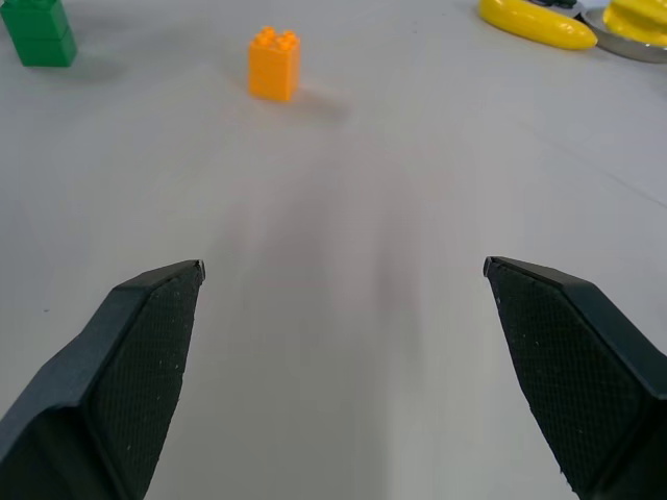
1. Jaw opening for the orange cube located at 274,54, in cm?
About 3.8 cm.
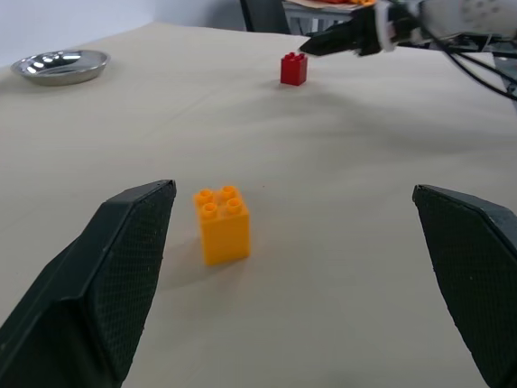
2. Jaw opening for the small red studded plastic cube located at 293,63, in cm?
About 3.6 cm.
